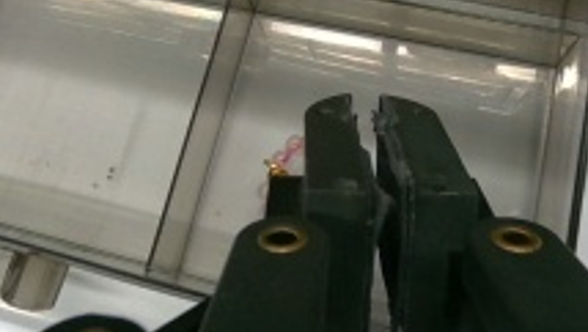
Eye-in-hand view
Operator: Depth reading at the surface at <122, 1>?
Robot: 15.2 centimeters
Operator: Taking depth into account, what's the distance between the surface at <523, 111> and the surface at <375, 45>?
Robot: 3.7 centimeters
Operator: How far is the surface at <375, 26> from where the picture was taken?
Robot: 14.1 centimeters
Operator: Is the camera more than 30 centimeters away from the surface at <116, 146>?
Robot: No
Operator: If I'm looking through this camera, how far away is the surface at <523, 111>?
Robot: 13.2 centimeters
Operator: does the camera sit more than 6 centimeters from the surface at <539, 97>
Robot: Yes
